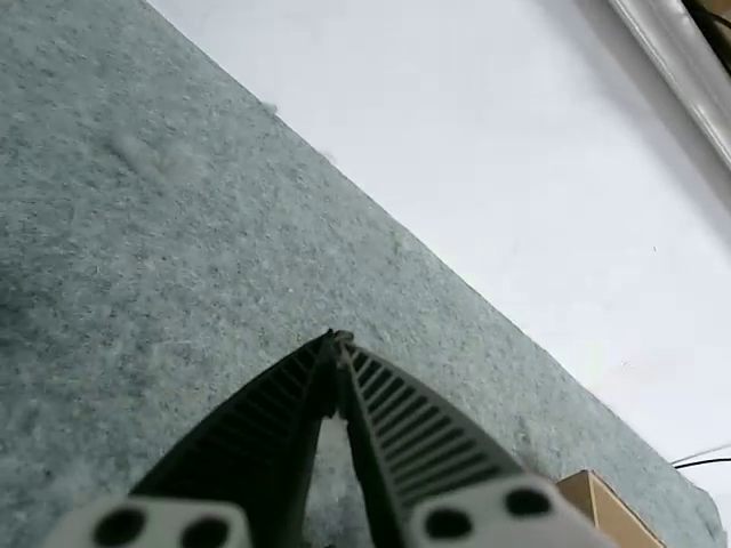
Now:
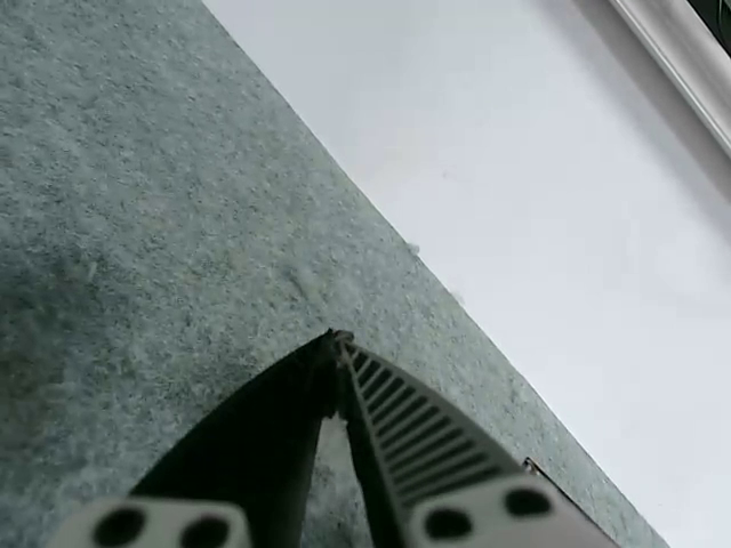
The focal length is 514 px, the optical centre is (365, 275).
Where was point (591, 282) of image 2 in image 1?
[457, 118]
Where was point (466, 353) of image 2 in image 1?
[343, 212]
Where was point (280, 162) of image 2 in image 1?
[79, 15]
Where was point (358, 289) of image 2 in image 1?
[205, 157]
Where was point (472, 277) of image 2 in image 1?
[339, 132]
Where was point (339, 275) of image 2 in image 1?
[179, 144]
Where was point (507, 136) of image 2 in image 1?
out of view
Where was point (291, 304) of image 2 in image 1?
[117, 180]
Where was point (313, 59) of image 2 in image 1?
out of view
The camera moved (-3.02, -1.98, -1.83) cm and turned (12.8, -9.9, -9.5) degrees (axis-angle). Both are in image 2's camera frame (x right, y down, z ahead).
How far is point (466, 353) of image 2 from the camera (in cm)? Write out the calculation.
In image 1: (343, 212)
Lens distortion: small
With the camera's turn undone = (343, 212) rotated by (-12.8, 9.9, 9.5) degrees = (433, 332)
Disparity in x = 433 - 466 = -33 px
Pixels from centre = 433 - 365 = 68 px
Depth = (focal length · move right - pixels from centre · move ahead) / disparity = (514 · (-3.02) - 68 · (-1.83)) / (-33) = (-1552.28 - (-124.44)) / (-33) = -1427.84 / (-33) = 43.3 cm
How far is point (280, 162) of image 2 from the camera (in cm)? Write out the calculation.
In image 1: (79, 15)
Lens distortion: small
With the camera's turn undone = (79, 15) rotated by (-12.8, 9.9, 9.5) degrees = (234, 129)
Disparity in x = 234 - 280 = -46 px
Pixels from centre = 234 - 365 = -131 px
Depth = (focal length · move right - pixels from centre · move ahead) / disparity = (514 · (-3.02) - (-131) · (-1.83)) / (-46) = (-1552.28 - 239.73) / (-46) = -1792.01 / (-46) = 39.0 cm
